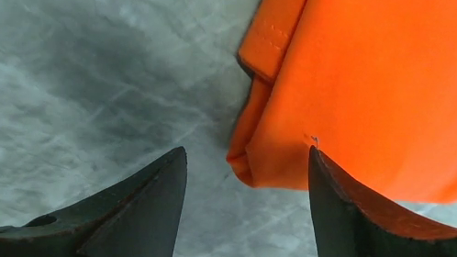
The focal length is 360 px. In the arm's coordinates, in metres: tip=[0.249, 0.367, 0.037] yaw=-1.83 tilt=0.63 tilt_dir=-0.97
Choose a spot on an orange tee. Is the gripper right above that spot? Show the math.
Orange tee: at (393, 50)
Spot straight below the gripper: (241, 152)
Gap right in the picture: about 0.066 m
Gap up in the picture: about 0.040 m
Picture right, in the arm's axes = (cos(yaw), sin(yaw)) = (cos(-1.83), sin(-1.83)) = (-0.256, -0.967)
Picture up, in the arm's axes = (-sin(yaw), cos(yaw)) = (0.967, -0.256)
Move = gap right * picture right + gap up * picture up = 0.066 * (-0.256, -0.967) + 0.040 * (0.967, -0.256) = (0.022, -0.074) m
Goal = tip + move = (0.249, 0.367) + (0.022, -0.074) = (0.271, 0.293) m
Distance to move = sqrt(0.022^2 + (-0.074)^2) = 0.077 m
Lined up (within 0.02 m)? 0.077 >= 0.02, so no
